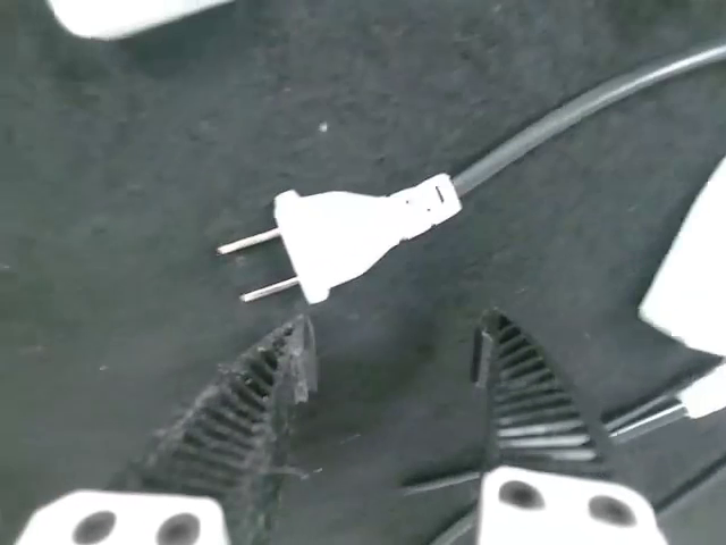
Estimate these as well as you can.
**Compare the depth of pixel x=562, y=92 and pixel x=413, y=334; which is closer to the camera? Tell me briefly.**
It looks like pixel x=562, y=92 is nearer.

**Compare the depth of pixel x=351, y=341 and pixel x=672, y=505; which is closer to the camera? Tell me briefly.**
It looks like pixel x=351, y=341 is nearer.

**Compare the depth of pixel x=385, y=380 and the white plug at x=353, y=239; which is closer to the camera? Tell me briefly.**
It looks like the white plug at x=353, y=239 is nearer.

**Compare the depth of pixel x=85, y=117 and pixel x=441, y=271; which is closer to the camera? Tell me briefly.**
It looks like pixel x=85, y=117 is nearer.

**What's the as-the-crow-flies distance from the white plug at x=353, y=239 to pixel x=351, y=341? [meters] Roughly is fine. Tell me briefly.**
Approximately 0.03 metres.

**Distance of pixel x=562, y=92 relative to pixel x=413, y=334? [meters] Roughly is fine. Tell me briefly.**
~0.07 metres

